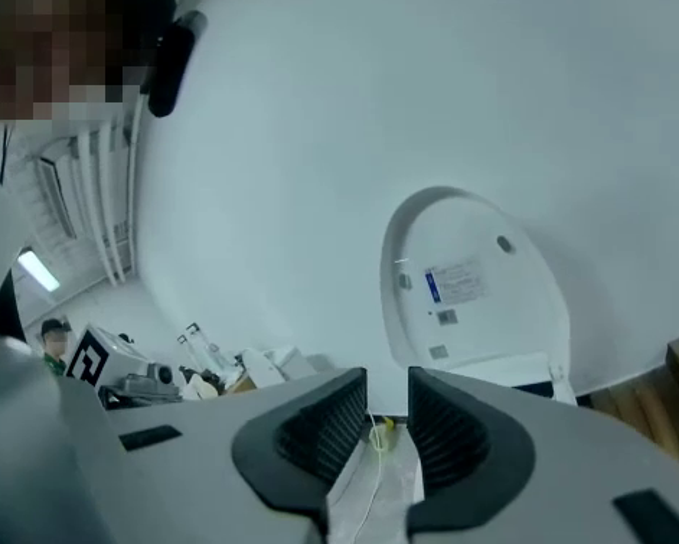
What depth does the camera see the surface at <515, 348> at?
0.410 m.
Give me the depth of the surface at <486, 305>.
0.435 m.
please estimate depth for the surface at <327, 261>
0.772 m.
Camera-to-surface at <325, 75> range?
0.509 m.
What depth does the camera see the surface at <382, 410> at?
1.041 m.
